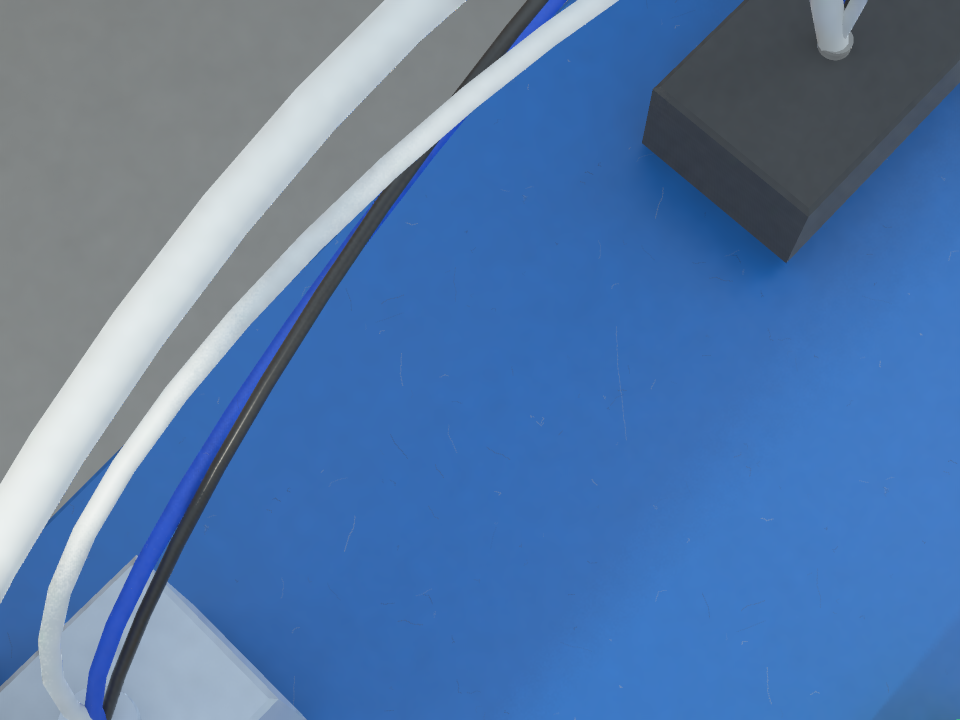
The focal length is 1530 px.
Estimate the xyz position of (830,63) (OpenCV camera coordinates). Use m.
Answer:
(0.137, -0.116, 0.599)

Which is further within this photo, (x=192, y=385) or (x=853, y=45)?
(x=853, y=45)

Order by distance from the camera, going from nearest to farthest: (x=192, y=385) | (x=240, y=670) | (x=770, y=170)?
1. (x=192, y=385)
2. (x=240, y=670)
3. (x=770, y=170)

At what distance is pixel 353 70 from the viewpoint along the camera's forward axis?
326 mm

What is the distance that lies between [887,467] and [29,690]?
330mm

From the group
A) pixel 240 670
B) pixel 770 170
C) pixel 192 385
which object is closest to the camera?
pixel 192 385

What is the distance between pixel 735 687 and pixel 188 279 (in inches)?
13.25

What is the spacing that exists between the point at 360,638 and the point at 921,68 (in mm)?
309

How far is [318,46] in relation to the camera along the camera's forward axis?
5.225ft

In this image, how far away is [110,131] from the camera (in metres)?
1.564

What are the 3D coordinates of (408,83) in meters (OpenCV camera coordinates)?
(-0.074, -0.285, 1.578)

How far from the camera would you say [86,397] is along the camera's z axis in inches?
11.90

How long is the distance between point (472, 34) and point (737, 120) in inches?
40.92

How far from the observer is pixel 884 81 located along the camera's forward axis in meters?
0.596

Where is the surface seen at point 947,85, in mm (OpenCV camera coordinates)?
(191, -112, 626)

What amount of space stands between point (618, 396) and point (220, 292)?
0.953m

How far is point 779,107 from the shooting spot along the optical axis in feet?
1.946

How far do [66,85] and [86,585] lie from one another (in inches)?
43.11

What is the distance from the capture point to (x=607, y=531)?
59.3 centimetres

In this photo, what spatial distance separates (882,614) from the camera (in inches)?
22.89

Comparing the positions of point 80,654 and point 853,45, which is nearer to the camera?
point 80,654

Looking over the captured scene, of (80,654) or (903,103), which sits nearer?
(80,654)

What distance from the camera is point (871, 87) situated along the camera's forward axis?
59.5 centimetres
